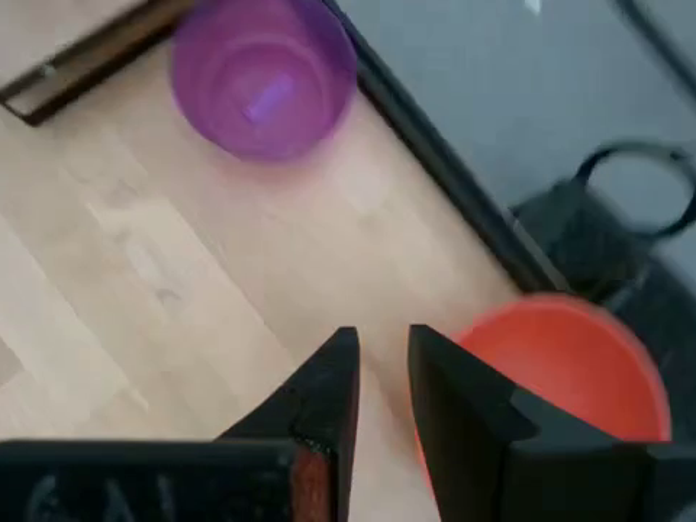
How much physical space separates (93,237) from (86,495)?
1.039ft

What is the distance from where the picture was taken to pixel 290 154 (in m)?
0.33

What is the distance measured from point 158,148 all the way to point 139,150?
13mm

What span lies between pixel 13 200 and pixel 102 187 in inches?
2.27

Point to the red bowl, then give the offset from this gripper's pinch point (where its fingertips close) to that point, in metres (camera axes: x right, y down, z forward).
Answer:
(566, 380), offset (0.138, 0.060, 0.205)

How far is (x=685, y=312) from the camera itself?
0.34 metres

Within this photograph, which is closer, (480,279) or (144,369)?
(144,369)

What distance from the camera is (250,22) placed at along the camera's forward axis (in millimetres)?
317

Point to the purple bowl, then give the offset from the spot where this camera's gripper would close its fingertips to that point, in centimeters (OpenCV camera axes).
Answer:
(264, 73), offset (-6.6, -15.2, 22.2)

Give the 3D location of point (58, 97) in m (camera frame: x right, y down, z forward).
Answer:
(-0.193, -0.109, 0.306)

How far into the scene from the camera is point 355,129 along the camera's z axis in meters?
0.34

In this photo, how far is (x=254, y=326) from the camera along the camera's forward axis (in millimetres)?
319

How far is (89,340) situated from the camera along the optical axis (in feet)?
1.00

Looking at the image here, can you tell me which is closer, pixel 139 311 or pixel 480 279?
pixel 139 311

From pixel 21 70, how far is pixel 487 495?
33.4 cm

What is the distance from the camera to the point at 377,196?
340 mm

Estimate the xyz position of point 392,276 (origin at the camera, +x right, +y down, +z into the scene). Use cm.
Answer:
(3.1, 1.1, 33.4)

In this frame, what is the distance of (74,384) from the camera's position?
29.9cm
